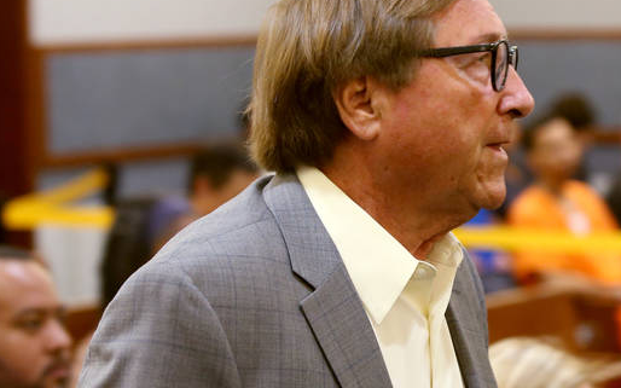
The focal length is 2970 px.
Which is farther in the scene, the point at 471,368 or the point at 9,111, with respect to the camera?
the point at 9,111

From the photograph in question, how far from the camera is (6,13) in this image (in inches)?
657

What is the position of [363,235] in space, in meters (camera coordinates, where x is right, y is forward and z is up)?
(0.05, 2.94, -0.04)

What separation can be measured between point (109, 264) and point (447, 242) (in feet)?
20.0

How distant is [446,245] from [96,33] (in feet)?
46.9

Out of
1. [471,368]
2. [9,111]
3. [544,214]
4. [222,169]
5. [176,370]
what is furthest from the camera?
[9,111]

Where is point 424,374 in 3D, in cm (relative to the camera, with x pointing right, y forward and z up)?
(12, 302, -18)

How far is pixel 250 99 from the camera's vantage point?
3309 mm

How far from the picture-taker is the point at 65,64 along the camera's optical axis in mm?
17039

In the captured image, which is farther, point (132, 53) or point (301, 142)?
point (132, 53)

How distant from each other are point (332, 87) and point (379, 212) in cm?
15

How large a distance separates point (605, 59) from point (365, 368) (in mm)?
16238

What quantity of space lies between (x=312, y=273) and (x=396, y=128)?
0.61ft

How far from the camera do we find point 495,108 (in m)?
2.97

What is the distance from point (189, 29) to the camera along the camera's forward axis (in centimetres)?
1852

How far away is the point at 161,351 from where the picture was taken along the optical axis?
8.60ft

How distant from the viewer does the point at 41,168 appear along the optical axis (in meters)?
16.9

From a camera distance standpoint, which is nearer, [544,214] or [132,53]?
[544,214]

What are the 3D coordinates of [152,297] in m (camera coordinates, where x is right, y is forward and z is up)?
(-0.14, 2.65, -0.09)

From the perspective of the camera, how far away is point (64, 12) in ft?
55.6

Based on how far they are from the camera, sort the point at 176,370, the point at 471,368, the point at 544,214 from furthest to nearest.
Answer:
the point at 544,214 > the point at 471,368 > the point at 176,370

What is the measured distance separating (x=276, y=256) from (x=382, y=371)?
0.49ft

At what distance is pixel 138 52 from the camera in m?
17.8
